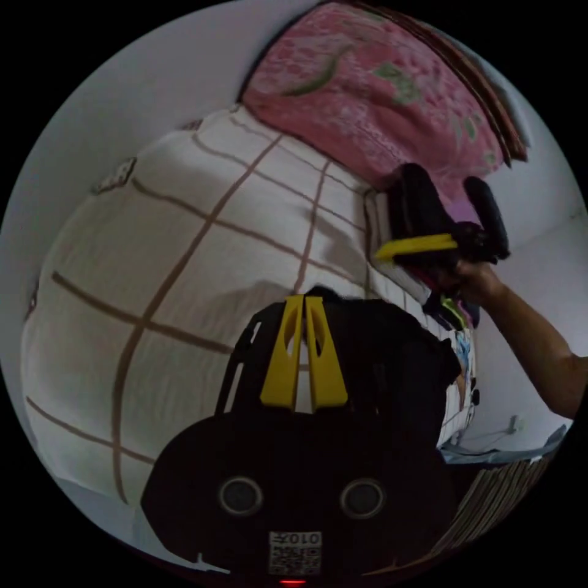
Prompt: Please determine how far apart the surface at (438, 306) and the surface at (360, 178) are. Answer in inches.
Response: ~20.9in

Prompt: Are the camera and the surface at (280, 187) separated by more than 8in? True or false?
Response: true

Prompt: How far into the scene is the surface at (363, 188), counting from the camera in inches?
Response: ~20.4in

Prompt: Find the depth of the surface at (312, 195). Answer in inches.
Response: ~15.7in

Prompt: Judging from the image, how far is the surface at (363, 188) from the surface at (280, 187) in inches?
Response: ~13.9in

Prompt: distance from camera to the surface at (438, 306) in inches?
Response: ~19.2in

